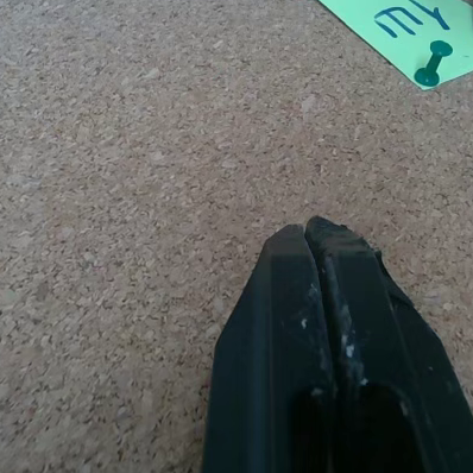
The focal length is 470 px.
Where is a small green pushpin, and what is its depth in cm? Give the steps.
Location: (427, 76)
Edges: (423, 85), (445, 41)
Size in the image = √((445 − 423)² + (85 − 41)²) = 49 px
Physical size ≈ 1.4 cm
Depth = focal length × physical size ÷ size in the image = 470 × 1.4 ÷ 49 = 13.4 cm
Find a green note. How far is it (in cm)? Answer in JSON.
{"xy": [392, 6], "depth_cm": 17.2}
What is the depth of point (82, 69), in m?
0.145
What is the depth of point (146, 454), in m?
0.080
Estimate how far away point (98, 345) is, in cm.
9.1
